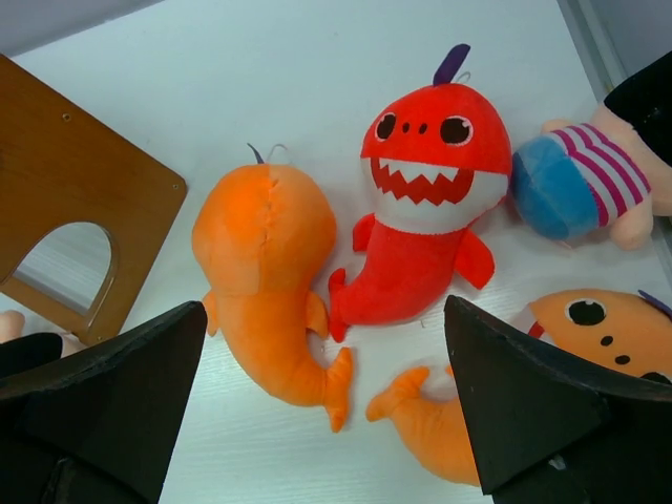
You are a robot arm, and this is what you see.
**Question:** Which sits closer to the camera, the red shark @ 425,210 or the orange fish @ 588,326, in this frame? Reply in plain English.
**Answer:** Of the red shark @ 425,210 and the orange fish @ 588,326, the shallower in depth is the orange fish.

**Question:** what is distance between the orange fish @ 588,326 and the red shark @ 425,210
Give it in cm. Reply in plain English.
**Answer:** Going straight from the orange fish @ 588,326 to the red shark @ 425,210 covers 12.7 cm.

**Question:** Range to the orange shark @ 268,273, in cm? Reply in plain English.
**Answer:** The orange shark @ 268,273 lies at roughly 31.8 cm from the camera.

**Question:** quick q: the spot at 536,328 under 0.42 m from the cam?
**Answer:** yes

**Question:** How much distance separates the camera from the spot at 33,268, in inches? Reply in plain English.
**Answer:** The camera sees the spot at 33,268 at a depth of 18.3 in.

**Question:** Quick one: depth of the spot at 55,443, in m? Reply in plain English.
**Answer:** The camera is separated from the spot at 55,443 by 0.071 m.

